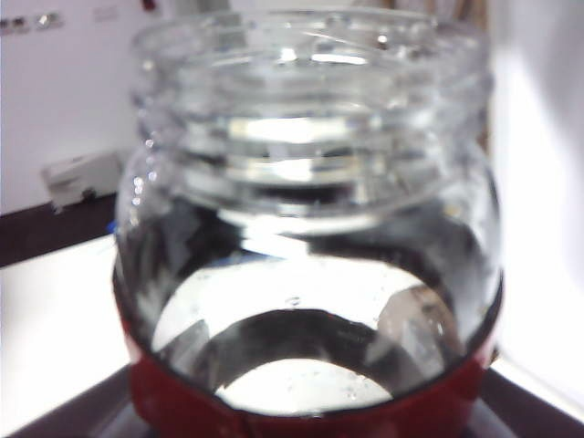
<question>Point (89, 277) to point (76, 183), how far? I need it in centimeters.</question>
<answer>Approx. 231.9 centimeters</answer>
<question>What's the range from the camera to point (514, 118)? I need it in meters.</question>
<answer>Approx. 0.192 meters</answer>
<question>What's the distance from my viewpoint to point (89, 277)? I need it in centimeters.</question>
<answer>Approx. 44.9 centimeters</answer>
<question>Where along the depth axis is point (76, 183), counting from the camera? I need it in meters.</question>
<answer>Approx. 2.478 meters</answer>
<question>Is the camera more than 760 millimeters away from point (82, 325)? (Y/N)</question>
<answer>N</answer>
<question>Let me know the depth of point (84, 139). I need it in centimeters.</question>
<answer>Approx. 242.6 centimeters</answer>
